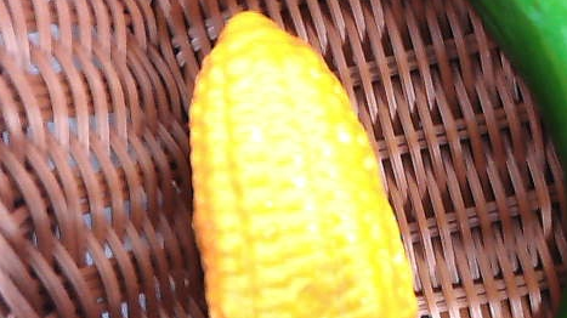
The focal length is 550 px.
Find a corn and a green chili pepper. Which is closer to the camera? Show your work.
Corn: pixel (305, 272), depth ≈ 10.8 cm
Green chili pepper: pixel (559, 115), depth ≈ 13.0 cm
Depths: 10.8 < 13.0
Closer: corn
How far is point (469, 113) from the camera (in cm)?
15.0
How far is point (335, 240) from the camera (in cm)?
11.0
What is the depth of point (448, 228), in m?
0.15
